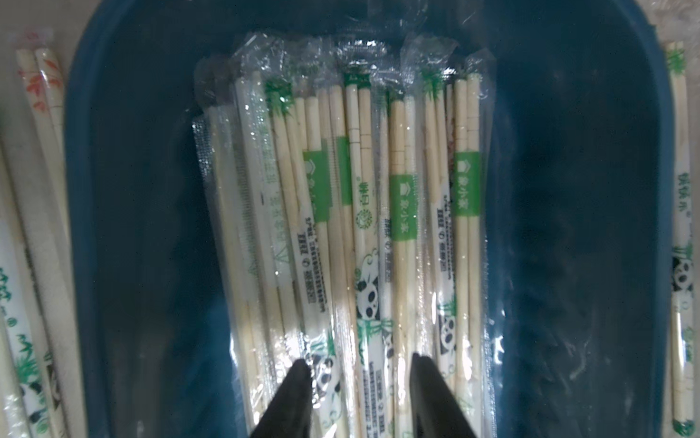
Operator: Please report the distance between the lens and pixel x=589, y=32. Reply in plain English.
Robot: Maybe 0.089 m.
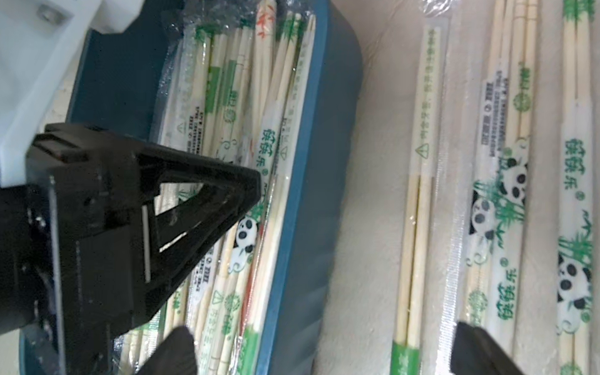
Operator: Please report the distance between the lens and pixel x=593, y=348. Reply in plain English.
Robot: Maybe 0.167 m.
